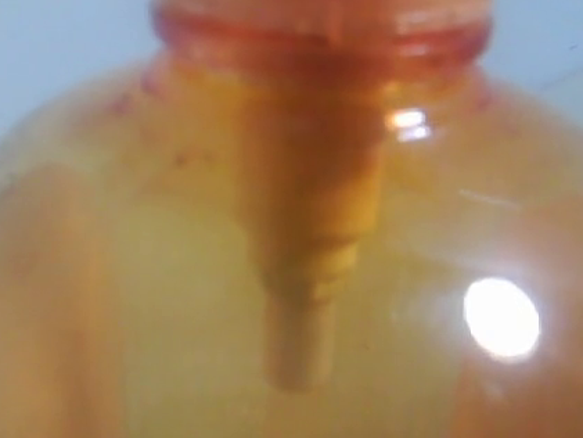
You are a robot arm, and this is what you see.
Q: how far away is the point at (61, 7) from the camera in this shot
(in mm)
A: 343 mm
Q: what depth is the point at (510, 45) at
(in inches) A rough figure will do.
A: 16 in
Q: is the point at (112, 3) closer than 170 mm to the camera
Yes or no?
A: No
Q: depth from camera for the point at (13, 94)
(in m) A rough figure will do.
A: 0.36 m
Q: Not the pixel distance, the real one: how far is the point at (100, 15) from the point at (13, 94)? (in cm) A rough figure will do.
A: 6 cm
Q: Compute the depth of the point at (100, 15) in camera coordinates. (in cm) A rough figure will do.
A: 35 cm
